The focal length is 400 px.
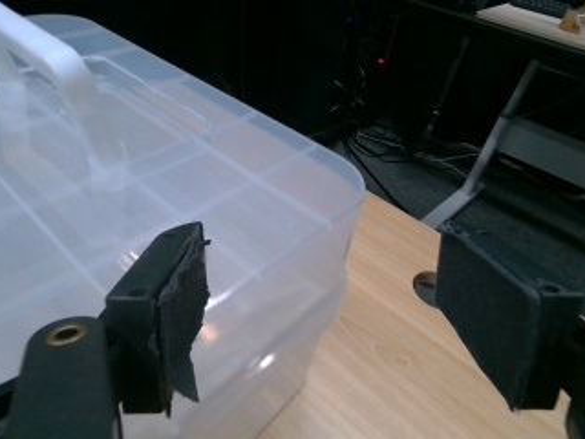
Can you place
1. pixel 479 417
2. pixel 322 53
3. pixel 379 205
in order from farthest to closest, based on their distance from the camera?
pixel 322 53 > pixel 379 205 > pixel 479 417

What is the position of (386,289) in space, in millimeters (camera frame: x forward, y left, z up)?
(386, -91, -68)

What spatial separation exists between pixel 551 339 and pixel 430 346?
300 millimetres

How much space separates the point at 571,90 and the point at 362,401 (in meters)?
1.66

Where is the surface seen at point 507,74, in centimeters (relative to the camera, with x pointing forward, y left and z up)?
(167.2, -90.4, 61.2)

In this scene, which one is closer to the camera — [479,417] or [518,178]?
[479,417]

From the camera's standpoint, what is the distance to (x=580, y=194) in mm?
1739

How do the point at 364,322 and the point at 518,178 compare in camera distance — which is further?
the point at 518,178

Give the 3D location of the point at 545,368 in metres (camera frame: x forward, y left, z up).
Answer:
(0.069, -0.044, -0.026)

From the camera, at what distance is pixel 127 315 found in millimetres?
67

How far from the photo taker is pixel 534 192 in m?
1.79

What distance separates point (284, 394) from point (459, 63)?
1.87 meters

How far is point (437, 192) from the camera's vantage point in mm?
1692

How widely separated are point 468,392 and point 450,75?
1759 millimetres

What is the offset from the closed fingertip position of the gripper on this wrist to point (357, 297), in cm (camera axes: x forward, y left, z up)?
(26.2, -5.3, -6.6)

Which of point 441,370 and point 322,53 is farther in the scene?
point 322,53

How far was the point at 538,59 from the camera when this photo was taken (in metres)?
0.88

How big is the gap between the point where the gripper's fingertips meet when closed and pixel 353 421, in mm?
225

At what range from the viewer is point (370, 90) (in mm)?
1969

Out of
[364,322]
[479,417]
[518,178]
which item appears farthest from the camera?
[518,178]

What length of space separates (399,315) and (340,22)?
4.428ft

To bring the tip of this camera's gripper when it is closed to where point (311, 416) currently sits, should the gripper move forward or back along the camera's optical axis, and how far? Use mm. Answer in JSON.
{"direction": "forward", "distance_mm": 172}

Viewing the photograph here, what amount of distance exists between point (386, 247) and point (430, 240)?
58mm

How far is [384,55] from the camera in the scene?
1.92m

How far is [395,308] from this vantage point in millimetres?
371

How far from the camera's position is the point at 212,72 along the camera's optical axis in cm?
143.6

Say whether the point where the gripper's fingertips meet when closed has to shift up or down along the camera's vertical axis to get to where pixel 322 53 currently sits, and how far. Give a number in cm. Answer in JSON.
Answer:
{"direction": "up", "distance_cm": 65.3}
